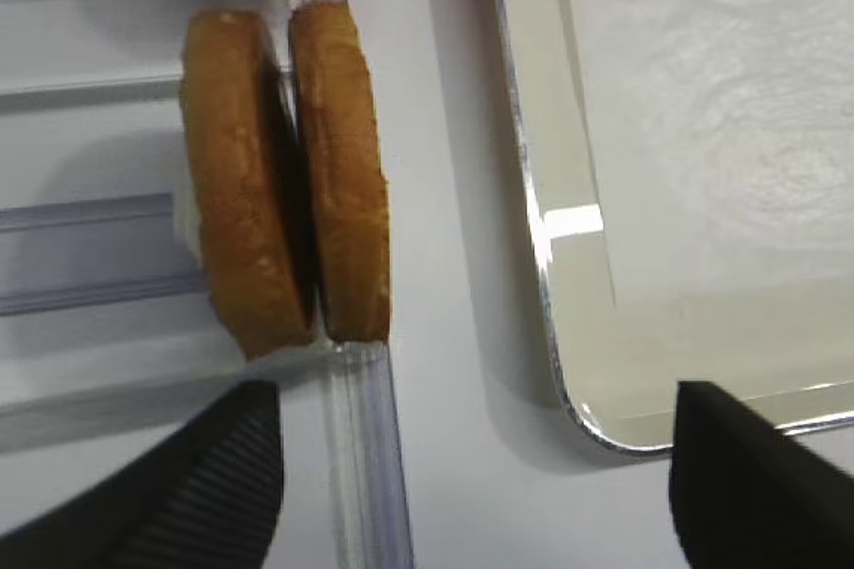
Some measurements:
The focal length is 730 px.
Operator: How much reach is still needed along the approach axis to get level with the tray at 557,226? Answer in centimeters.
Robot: 15.9
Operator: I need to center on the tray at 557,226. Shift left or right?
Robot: right
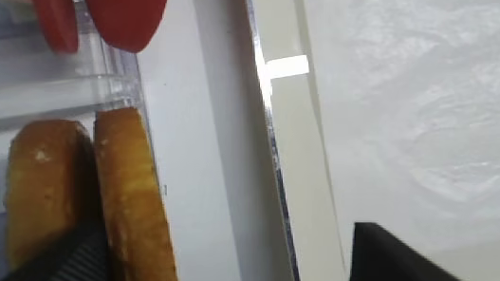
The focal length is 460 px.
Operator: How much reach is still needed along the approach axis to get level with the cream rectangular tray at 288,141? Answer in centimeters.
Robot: 11.8
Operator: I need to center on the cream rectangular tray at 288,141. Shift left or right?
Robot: right
